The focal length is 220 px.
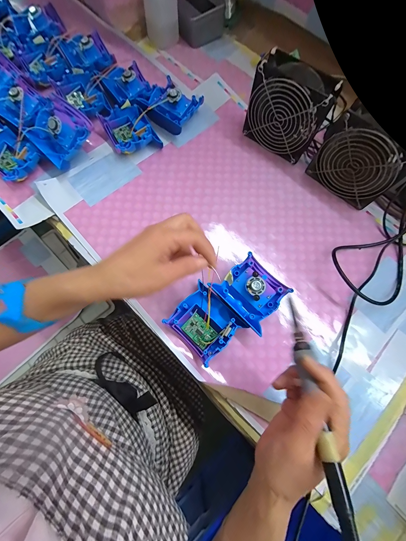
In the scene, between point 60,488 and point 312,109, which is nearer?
point 60,488

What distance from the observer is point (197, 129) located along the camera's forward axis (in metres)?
0.42

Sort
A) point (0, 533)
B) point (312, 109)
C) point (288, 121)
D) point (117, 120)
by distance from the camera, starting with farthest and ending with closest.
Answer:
point (117, 120) → point (288, 121) → point (312, 109) → point (0, 533)

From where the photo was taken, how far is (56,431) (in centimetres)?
17.7

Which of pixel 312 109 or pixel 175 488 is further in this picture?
pixel 175 488

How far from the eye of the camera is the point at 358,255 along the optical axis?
14.22 inches

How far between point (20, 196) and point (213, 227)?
0.32 m

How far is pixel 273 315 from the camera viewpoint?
0.33m

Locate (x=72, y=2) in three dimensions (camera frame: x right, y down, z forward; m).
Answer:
(-0.263, -0.544, 0.447)

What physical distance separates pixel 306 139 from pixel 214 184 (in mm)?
164

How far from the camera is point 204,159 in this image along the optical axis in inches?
15.82

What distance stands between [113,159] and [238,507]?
51.3 cm

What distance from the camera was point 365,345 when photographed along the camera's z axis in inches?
12.64

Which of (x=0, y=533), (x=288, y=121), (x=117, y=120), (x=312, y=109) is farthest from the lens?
(x=117, y=120)

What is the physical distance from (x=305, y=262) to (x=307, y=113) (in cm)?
21.9

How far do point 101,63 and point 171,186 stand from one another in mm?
278

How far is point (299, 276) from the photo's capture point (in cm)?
34.8

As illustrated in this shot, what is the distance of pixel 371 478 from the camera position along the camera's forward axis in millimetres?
279

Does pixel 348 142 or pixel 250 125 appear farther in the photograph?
pixel 250 125

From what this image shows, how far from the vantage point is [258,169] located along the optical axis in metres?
0.40

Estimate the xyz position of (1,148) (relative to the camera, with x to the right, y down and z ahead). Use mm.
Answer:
(-330, -199, 362)

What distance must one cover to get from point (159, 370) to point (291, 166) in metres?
0.47

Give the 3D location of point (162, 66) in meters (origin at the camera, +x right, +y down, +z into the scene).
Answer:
(-0.084, -0.425, 0.459)
